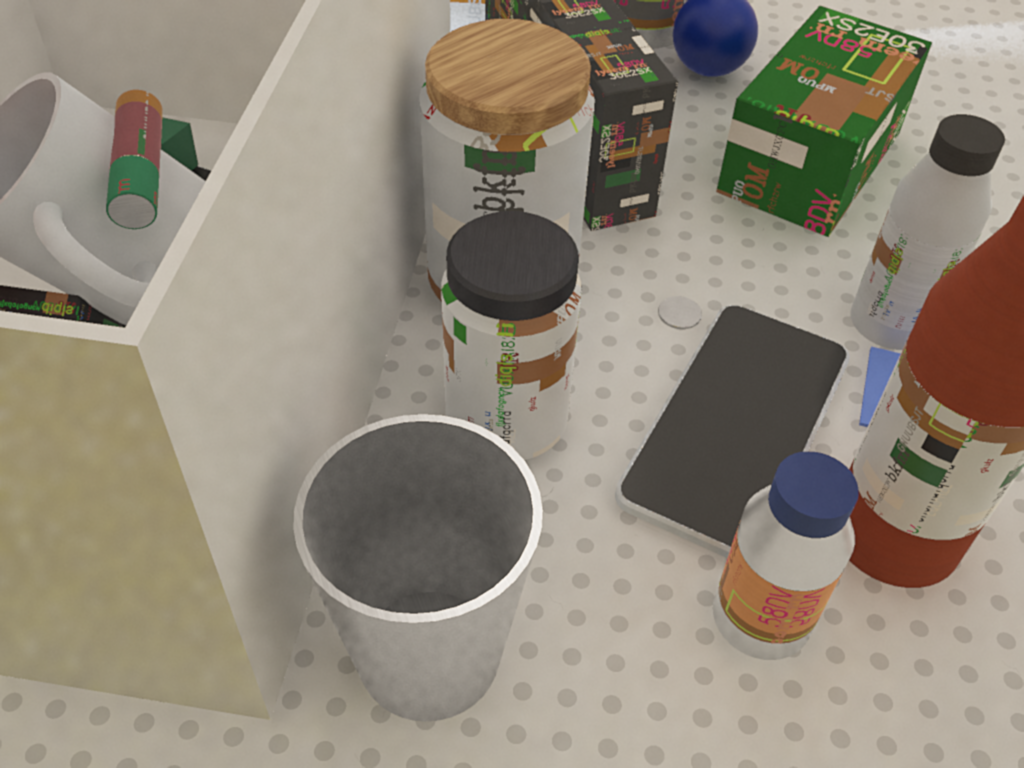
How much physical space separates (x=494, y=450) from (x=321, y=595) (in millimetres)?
80

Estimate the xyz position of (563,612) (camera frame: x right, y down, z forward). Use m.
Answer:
(0.022, 0.099, 0.458)

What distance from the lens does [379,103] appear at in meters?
0.464

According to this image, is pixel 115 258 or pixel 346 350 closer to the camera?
pixel 115 258

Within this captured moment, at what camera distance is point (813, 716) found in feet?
1.411

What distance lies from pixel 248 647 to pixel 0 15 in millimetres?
428

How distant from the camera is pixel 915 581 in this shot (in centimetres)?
46.6

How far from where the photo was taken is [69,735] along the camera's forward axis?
0.417 metres

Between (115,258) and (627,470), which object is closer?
(115,258)

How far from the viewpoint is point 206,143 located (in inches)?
26.01

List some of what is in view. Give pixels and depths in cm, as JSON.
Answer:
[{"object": "jar", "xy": [503, 129], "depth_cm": 47.1}, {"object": "box", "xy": [820, 118], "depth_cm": 58.4}]

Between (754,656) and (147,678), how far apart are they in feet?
0.807

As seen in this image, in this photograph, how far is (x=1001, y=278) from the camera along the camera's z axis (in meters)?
0.356

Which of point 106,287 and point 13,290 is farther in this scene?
point 13,290

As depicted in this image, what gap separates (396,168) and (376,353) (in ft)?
0.299

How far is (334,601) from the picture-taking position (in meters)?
0.344

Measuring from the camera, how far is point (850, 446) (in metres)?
0.521

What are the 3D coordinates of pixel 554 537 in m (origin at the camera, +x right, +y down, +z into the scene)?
(0.019, 0.070, 0.483)
